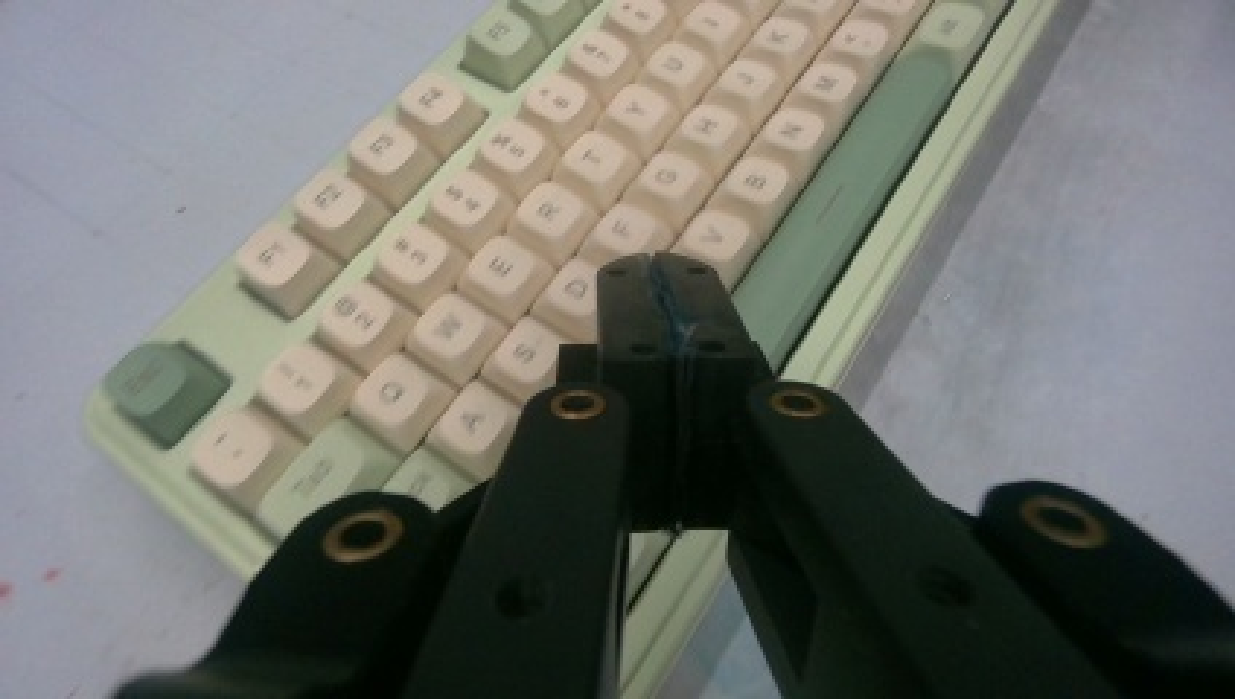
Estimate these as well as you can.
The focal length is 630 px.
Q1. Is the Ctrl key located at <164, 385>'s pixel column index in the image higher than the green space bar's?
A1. no

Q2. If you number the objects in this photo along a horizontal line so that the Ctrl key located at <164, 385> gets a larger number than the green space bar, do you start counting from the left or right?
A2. right

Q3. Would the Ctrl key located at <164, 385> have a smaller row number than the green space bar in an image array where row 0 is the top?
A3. no

